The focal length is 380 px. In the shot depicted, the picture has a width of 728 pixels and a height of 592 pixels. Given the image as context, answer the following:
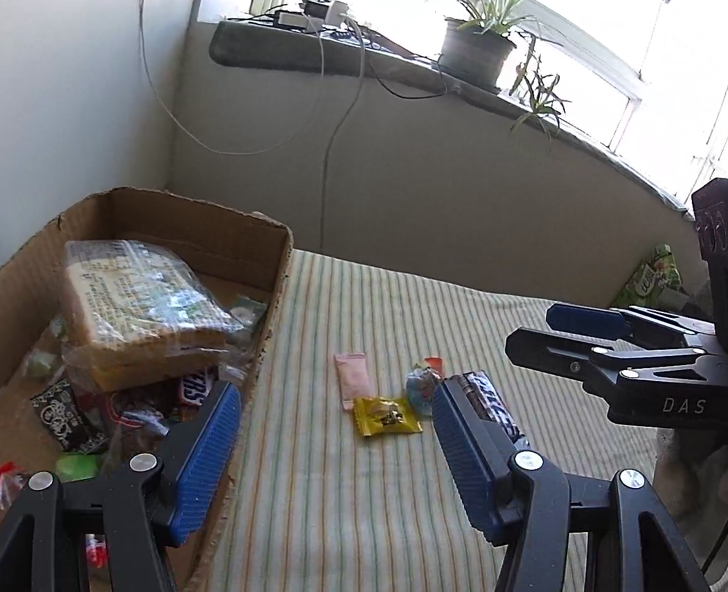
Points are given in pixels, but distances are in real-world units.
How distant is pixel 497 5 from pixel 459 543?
805 millimetres

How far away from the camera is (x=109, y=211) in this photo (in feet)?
0.818

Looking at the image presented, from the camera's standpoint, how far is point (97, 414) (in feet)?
0.506

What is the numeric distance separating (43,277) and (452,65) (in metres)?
0.691

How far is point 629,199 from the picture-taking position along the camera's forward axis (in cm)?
72.7

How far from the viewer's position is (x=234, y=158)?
615mm

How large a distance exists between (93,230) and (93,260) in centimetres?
9.2

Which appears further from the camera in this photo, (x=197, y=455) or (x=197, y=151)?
(x=197, y=151)

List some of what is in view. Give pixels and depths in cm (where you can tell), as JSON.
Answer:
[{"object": "pink sachet", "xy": [352, 373], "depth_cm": 25.6}, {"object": "window sill", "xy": [346, 49]}, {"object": "wrapped cracker pack", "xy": [143, 299], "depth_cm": 17.3}, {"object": "round jelly cup", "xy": [422, 382], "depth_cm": 25.0}, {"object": "striped cloth", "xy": [346, 526], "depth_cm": 17.6}, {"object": "green snack bag", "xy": [651, 275], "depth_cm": 80.5}]

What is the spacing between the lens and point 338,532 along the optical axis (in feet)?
0.562

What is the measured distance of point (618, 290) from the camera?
2.988 feet

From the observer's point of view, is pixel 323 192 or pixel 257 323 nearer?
pixel 257 323

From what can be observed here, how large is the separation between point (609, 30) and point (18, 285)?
196.5 cm

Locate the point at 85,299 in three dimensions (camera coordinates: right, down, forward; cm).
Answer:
(-13.8, 0.3, 14.9)

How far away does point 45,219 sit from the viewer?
0.269 metres

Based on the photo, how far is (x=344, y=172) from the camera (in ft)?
2.123

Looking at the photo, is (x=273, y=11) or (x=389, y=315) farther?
(x=273, y=11)

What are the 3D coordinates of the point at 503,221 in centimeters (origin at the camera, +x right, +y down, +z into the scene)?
(29.4, -15.3, 73.7)
